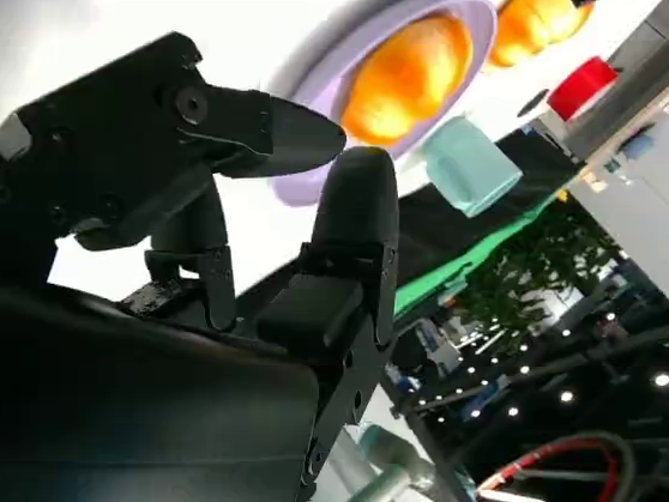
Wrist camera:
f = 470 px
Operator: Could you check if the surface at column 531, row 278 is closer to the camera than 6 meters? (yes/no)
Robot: Yes.
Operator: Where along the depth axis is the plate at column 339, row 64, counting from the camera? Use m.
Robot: From where the picture was taken, the plate at column 339, row 64 is about 0.25 meters away.
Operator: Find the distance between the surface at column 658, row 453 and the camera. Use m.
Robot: The surface at column 658, row 453 is at a depth of 3.57 meters.
